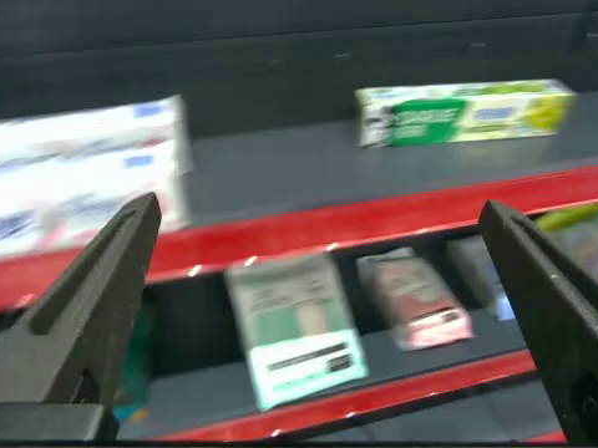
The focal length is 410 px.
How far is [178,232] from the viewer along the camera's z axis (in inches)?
12.52

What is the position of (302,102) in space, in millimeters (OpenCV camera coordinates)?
(4, -150, 509)

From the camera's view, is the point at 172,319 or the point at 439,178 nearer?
the point at 439,178

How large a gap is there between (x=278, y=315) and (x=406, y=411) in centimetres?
54.5

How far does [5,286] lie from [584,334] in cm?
37.9

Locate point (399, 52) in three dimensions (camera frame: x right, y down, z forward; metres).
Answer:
(0.147, -0.252, 0.606)

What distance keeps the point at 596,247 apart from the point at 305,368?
0.647 meters

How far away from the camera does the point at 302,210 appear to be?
0.334 meters

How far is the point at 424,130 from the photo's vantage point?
0.416m

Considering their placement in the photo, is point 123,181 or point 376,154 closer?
point 123,181

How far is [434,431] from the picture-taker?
97.9cm

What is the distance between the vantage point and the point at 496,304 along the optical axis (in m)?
0.743

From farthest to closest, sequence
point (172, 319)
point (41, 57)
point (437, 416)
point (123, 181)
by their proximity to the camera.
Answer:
point (437, 416), point (172, 319), point (41, 57), point (123, 181)

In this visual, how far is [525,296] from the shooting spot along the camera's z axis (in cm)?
10.5

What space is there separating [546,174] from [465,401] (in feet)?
2.735

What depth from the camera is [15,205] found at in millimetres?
293

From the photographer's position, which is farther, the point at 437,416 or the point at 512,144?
the point at 437,416

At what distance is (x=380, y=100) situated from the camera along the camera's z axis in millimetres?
400

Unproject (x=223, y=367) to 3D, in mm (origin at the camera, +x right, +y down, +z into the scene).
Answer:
(-126, 241, 680)

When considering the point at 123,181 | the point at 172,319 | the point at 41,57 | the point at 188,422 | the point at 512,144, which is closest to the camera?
the point at 123,181

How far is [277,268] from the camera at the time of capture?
26.78 inches

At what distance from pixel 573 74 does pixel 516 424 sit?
2.728ft

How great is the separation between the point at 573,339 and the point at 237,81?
0.531m
